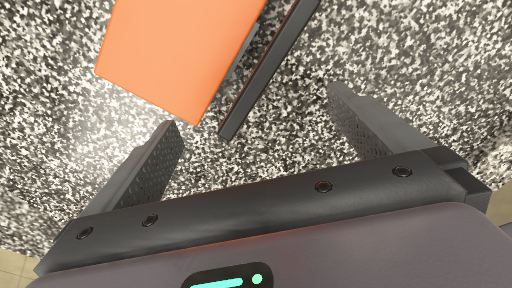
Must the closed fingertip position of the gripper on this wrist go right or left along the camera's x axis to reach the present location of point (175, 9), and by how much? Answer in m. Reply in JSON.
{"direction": "left", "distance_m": 0.066}

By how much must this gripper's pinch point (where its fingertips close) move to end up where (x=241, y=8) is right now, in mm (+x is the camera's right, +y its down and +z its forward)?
(-9, -96, 32)

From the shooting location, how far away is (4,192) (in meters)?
0.404

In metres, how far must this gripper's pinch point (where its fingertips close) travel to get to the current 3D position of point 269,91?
0.157

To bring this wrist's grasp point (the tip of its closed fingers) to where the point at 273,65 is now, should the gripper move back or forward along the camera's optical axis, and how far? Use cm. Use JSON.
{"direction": "forward", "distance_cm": 2.2}

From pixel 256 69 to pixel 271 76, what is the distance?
0.014m

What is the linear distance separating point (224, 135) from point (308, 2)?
128 mm

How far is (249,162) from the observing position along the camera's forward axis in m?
0.386

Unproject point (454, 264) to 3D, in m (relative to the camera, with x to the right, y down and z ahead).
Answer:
(0.034, 0.021, 0.043)

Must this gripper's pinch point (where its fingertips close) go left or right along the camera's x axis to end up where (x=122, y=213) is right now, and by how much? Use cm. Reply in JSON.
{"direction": "left", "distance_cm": 3.9}

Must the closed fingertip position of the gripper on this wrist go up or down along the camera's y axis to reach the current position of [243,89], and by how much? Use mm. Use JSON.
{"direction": "up", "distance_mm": 27}

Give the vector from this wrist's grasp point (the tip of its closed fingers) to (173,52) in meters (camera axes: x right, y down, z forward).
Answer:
(-0.073, -0.065, 0.048)

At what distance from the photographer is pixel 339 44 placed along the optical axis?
1.004 feet

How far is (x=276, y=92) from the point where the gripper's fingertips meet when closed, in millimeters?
159

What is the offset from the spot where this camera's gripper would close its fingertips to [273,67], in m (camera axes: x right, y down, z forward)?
(0.018, -0.043, 0.022)

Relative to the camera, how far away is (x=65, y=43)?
29.9 cm

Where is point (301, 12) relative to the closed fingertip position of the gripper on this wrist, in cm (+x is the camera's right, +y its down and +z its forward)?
(3.7, -7.8, 0.3)

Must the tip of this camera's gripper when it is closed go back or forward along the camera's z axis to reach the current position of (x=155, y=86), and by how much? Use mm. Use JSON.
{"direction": "forward", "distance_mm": 63}

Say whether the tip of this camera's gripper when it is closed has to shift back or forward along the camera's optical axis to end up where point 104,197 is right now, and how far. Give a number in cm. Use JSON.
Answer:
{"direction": "back", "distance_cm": 7.5}

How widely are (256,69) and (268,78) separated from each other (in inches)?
0.49
